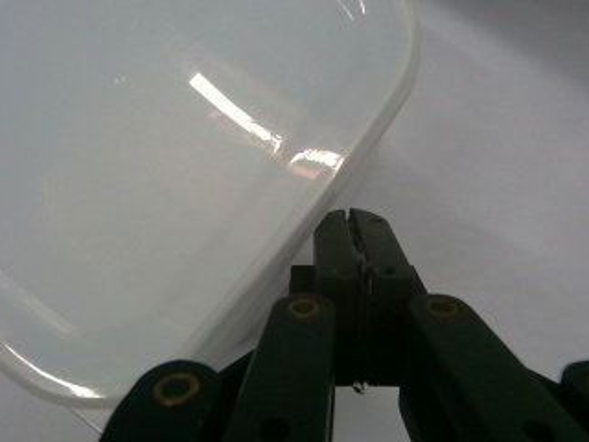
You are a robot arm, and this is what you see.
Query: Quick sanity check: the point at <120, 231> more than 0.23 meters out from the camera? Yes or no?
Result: No.
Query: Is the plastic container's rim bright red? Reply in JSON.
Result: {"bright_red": false, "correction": "The rim is translucent whitish."}
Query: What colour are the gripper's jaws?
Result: Black
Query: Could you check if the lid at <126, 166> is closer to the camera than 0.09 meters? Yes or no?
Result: No.
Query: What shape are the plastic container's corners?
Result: Rounded
